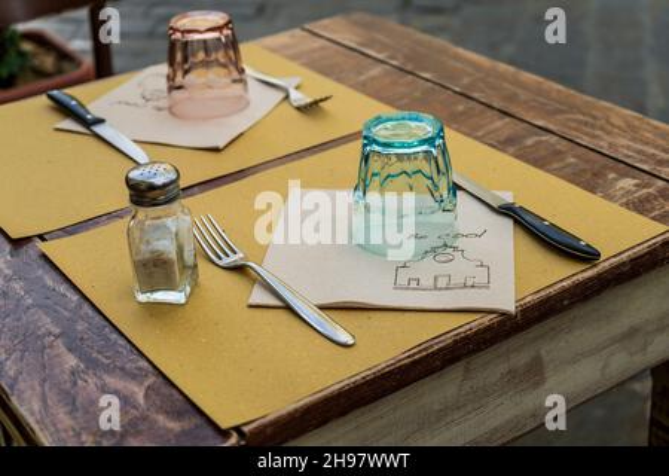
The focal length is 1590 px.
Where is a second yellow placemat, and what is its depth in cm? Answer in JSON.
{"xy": [275, 338], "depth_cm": 102.8}
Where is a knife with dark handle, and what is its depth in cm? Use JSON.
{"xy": [531, 220], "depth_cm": 114.2}
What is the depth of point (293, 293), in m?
1.07
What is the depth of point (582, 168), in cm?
125.4
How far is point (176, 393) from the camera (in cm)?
98.7
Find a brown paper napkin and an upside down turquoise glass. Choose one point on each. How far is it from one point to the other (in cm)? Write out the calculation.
Brown paper napkin: pixel (397, 283), depth ≈ 107.7 cm
Upside down turquoise glass: pixel (400, 176), depth ≈ 109.4 cm
Offset in the image plane ≈ 7.3 cm
Depth offset = 109.4 − 107.7 = 1.7 cm
Straight-line distance = √(offset in the image plane² + depth offset²) = √(7.3² + 1.7²) = 7.5 cm
